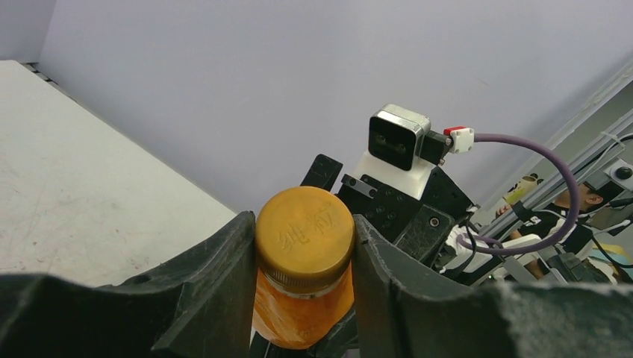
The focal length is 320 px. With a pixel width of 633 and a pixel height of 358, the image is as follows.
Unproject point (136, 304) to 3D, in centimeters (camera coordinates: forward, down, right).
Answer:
(4.7, 1.8, -2.6)

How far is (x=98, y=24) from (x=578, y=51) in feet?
3.215

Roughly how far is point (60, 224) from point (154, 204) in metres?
0.159

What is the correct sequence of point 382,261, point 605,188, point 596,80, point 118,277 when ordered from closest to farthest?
1. point 382,261
2. point 118,277
3. point 605,188
4. point 596,80

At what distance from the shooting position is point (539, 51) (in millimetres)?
635

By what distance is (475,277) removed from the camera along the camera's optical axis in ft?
1.750

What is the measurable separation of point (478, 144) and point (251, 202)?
54.6cm

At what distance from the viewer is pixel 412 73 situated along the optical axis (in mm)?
661

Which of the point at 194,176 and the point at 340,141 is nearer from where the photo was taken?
the point at 340,141

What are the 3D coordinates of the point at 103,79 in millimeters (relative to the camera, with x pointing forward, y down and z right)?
(716, -232, -474)

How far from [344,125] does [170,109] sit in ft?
1.289

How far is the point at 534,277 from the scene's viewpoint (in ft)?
2.288

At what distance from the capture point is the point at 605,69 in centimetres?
64.7

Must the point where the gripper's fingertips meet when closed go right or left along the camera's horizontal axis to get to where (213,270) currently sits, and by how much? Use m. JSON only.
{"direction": "left", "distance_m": 0.021}

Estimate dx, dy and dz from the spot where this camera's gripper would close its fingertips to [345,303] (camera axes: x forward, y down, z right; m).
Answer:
(-0.004, 0.038, 0.019)

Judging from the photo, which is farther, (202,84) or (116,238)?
(202,84)

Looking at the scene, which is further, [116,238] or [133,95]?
[133,95]

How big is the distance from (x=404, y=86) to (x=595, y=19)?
37.0 centimetres

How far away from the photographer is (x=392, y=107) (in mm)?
254

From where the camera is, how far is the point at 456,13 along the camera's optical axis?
2.013 ft

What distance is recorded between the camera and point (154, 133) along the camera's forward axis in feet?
2.467

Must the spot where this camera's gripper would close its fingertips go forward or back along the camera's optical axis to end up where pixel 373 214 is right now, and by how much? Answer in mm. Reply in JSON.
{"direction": "forward", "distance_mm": 105}

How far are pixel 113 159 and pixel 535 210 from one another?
850 millimetres

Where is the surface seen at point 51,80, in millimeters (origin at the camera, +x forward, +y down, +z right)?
(731, -236, -603)

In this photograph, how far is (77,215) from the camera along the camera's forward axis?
0.497 metres

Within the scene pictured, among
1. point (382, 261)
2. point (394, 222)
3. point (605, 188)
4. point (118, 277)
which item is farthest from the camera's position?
point (605, 188)

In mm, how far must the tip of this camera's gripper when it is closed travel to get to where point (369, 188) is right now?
127
